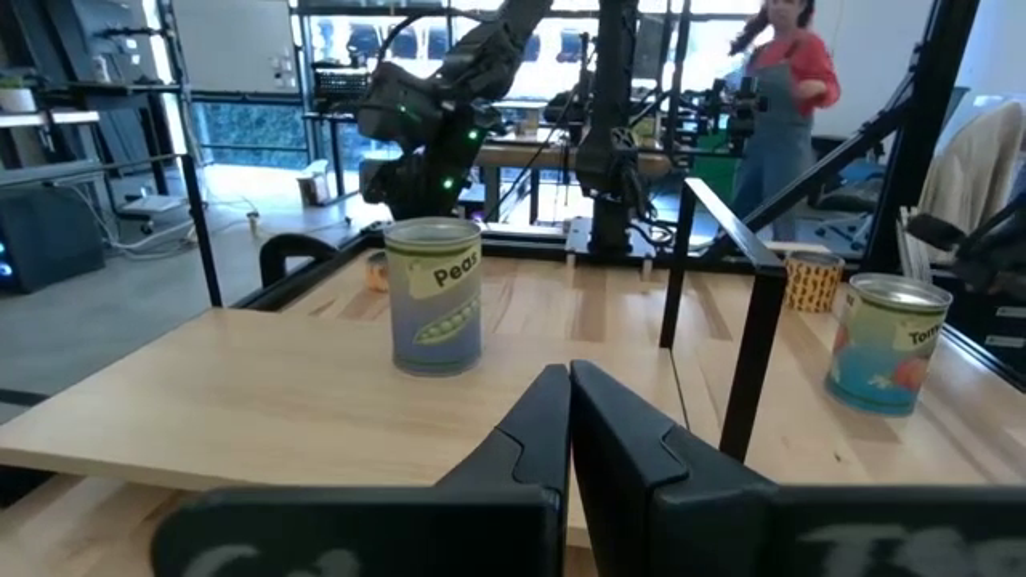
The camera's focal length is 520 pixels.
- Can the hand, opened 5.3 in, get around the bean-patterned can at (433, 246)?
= yes
